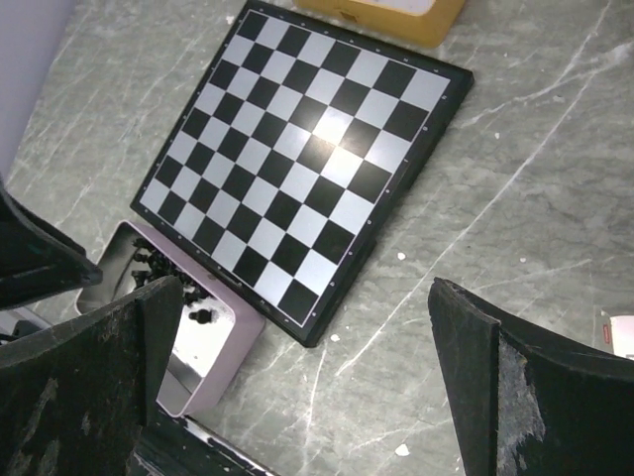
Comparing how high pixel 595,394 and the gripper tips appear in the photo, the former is lower.
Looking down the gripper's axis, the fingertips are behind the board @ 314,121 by 11 in.
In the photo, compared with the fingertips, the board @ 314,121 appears higher.
